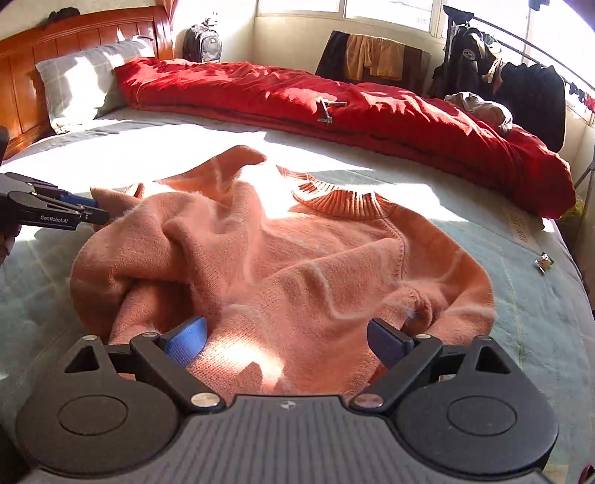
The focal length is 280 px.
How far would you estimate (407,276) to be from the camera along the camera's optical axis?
11.88 inches

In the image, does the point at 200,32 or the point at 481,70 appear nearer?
the point at 481,70

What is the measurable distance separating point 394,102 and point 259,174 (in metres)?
0.510

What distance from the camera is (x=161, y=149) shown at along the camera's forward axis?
22.91 inches

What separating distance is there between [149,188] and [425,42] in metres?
2.317

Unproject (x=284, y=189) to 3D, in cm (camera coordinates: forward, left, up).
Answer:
(43.4, 0.6, 10.6)

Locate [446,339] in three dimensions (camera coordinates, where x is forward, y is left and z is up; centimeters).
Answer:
(18.8, -12.6, -6.6)

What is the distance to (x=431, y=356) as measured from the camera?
0.073 meters

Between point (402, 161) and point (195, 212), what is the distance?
1.756 ft

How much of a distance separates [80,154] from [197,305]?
0.704 meters

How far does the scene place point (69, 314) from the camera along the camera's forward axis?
240 millimetres

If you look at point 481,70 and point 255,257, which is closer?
point 255,257

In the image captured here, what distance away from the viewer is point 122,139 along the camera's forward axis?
642 mm

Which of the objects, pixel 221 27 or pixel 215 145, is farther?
pixel 221 27

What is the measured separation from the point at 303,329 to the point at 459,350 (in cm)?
15.3

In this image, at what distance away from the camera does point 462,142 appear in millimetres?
544

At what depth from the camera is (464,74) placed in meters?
0.916

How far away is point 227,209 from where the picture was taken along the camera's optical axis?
30.6 centimetres

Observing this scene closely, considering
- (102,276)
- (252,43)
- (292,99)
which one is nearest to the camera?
(102,276)

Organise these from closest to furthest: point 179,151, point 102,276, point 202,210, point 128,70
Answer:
1. point 102,276
2. point 202,210
3. point 179,151
4. point 128,70

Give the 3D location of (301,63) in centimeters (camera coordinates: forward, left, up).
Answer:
(199.2, -11.9, 167.6)

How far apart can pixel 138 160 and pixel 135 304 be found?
1.550 ft

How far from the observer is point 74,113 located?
2.597 ft
